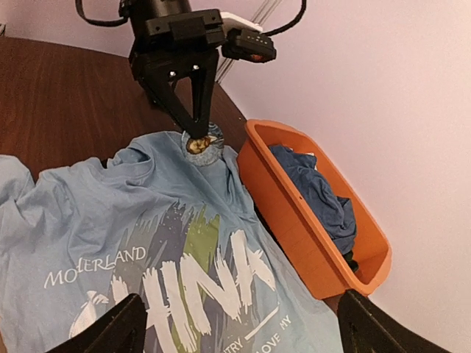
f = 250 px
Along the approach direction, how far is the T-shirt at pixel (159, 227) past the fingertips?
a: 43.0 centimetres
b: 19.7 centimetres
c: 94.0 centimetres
b
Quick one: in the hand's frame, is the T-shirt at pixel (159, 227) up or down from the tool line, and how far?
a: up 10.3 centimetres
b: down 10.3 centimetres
b
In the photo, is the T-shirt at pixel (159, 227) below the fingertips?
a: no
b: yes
a
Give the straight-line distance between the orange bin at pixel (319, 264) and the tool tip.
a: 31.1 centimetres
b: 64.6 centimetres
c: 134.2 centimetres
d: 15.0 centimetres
a
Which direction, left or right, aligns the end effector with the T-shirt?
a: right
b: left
b
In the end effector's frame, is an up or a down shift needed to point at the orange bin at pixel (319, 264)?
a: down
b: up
a
